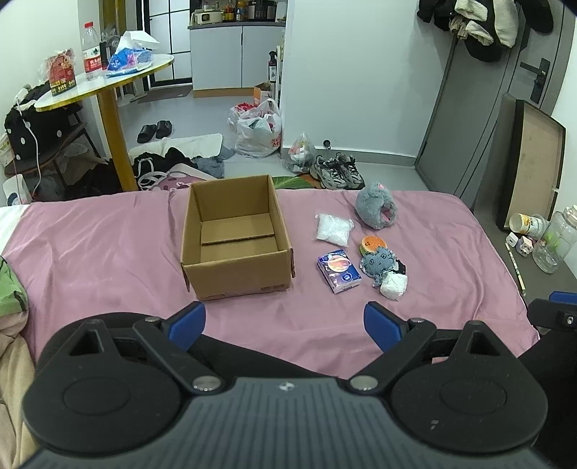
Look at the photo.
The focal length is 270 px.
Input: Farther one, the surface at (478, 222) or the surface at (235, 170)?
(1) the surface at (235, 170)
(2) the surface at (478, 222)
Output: 1
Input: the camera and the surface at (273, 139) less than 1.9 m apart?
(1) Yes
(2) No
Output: 1
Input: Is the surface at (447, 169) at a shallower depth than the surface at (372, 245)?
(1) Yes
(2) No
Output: 2
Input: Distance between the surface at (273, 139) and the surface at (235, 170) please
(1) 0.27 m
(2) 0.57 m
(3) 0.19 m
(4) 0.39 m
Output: 1
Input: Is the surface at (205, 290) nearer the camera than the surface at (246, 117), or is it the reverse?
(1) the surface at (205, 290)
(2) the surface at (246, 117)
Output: 1
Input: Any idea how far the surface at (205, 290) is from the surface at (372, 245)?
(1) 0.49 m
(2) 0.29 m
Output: 2
